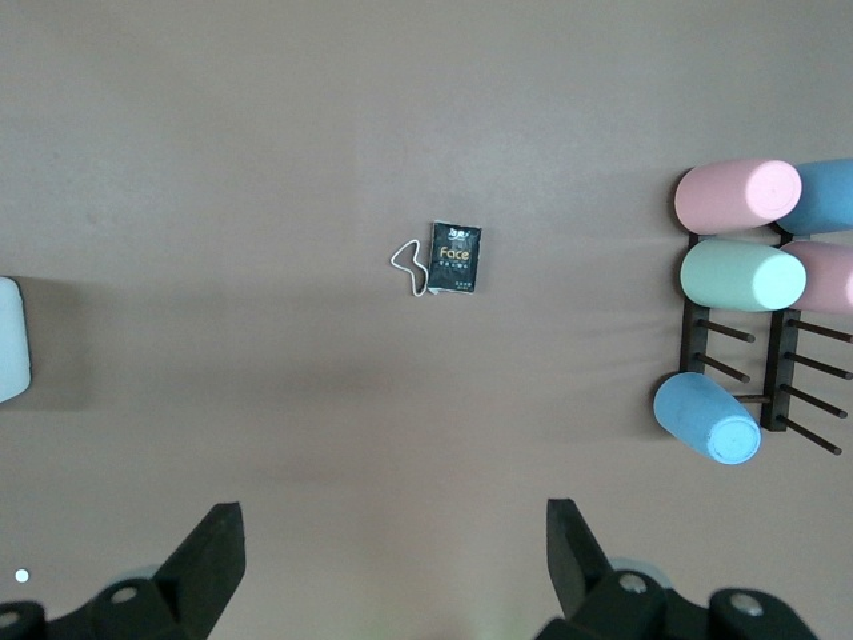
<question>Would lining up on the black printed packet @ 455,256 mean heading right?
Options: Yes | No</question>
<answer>Yes</answer>
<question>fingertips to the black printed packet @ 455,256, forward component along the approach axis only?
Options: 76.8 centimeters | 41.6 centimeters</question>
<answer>41.6 centimeters</answer>
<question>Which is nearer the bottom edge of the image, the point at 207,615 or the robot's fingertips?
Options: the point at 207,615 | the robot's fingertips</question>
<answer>the point at 207,615</answer>
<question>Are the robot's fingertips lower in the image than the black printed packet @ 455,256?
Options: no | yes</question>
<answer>yes</answer>
